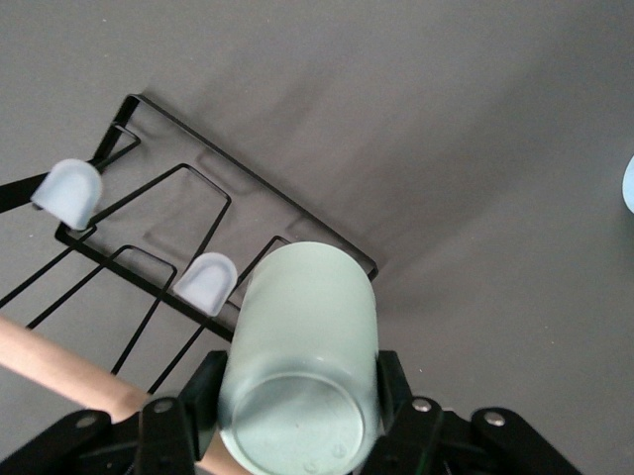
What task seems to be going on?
Moving a cup at a rack
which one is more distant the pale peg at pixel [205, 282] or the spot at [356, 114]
The spot at [356, 114].
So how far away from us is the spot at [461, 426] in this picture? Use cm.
11.0 centimetres.
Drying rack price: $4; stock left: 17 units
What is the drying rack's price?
$4
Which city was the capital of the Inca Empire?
Cusco was the capital of the Inca Empire.
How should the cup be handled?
Grip its sides gently and steadily
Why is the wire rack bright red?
It isn't; the rack is black
